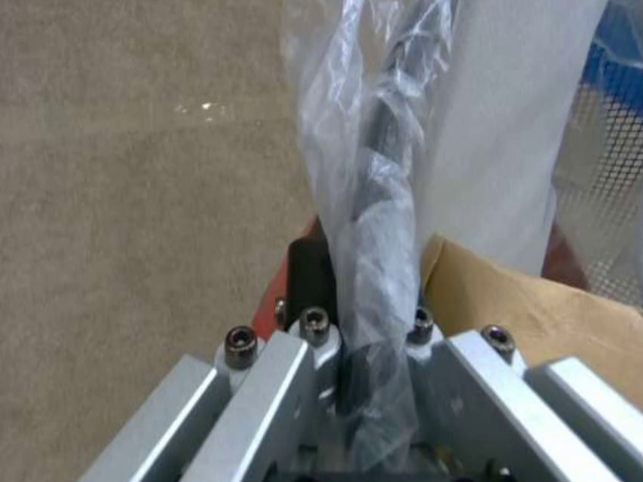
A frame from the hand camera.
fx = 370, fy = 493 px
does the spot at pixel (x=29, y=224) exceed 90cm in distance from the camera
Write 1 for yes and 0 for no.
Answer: 0
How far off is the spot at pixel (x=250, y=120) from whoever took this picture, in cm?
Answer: 58.0cm
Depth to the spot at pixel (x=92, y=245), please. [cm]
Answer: 42.7cm
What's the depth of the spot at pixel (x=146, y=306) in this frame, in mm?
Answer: 426mm
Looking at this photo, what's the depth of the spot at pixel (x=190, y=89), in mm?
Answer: 561mm
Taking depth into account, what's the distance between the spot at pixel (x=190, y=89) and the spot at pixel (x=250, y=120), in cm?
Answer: 9.8cm
